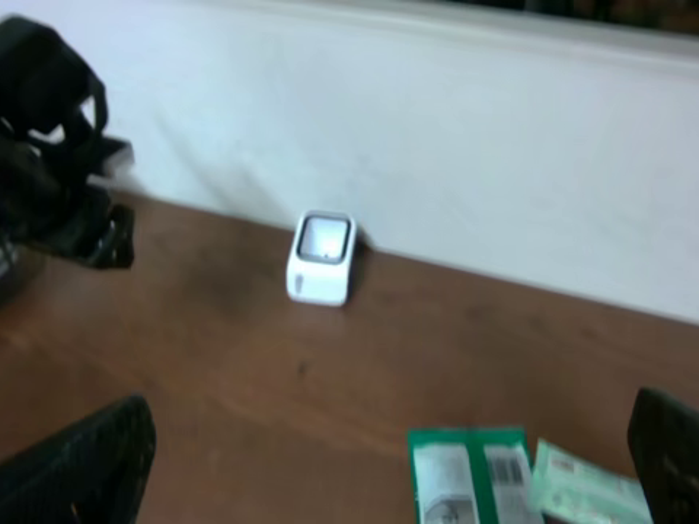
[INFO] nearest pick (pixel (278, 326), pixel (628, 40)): pixel (628, 40)
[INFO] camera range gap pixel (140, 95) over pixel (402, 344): 112 mm
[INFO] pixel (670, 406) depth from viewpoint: 82 mm
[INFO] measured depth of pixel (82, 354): 638 mm
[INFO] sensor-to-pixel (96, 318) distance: 686 mm
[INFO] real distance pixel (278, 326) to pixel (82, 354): 253 mm
